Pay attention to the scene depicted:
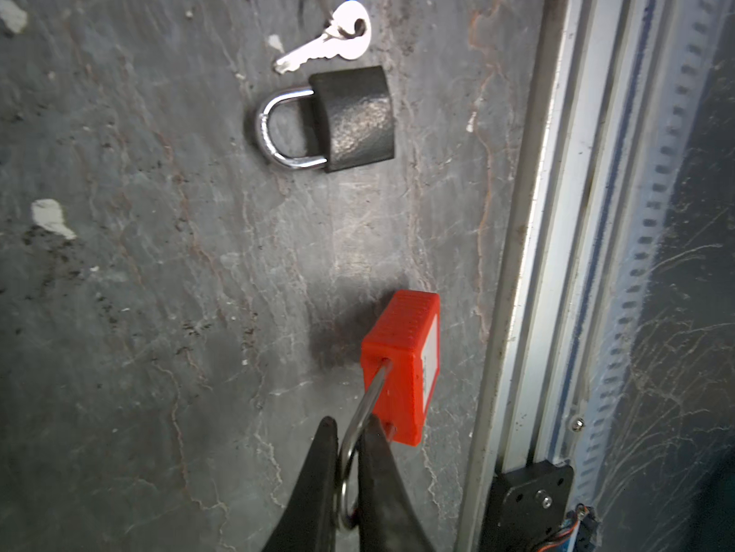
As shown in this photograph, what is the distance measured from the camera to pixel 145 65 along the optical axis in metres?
0.090

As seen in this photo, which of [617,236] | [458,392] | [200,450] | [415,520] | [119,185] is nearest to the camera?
[415,520]

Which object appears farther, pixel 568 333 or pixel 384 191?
pixel 568 333

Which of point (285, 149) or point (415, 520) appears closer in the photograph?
point (415, 520)

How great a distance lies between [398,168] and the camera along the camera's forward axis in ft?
0.441

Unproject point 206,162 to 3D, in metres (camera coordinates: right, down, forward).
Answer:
(-0.057, -0.037, 0.103)

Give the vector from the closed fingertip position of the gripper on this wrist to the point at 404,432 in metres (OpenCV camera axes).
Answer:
(0.020, 0.007, 0.022)

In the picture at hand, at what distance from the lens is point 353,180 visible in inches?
5.01

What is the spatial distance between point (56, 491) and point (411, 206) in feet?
0.562

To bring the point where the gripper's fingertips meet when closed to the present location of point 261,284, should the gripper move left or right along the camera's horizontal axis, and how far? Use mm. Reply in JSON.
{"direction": "left", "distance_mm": 36}

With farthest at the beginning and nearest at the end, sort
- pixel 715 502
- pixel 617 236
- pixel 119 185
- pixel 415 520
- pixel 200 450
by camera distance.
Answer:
1. pixel 715 502
2. pixel 617 236
3. pixel 200 450
4. pixel 119 185
5. pixel 415 520

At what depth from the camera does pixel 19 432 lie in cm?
10.0

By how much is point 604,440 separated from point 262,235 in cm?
30.0

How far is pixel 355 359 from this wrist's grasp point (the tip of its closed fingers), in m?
0.053

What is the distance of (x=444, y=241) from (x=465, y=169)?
33 mm

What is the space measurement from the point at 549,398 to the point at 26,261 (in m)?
0.275

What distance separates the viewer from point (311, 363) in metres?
0.139

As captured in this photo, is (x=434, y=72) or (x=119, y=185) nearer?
(x=119, y=185)

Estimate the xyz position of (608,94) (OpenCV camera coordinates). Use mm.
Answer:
(136, -96, 179)

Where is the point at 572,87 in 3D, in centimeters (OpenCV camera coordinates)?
(10.9, -9.4, 16.8)

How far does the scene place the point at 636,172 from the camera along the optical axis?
19.9 centimetres

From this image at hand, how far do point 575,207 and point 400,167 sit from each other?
0.395 ft

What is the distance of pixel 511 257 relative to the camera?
0.178 meters

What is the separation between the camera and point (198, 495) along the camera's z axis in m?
0.132

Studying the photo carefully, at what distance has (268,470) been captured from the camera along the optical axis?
14.4 centimetres

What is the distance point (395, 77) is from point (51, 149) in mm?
120

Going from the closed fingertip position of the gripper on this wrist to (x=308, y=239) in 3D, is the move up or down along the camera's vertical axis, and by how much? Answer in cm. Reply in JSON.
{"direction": "up", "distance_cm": 6.1}
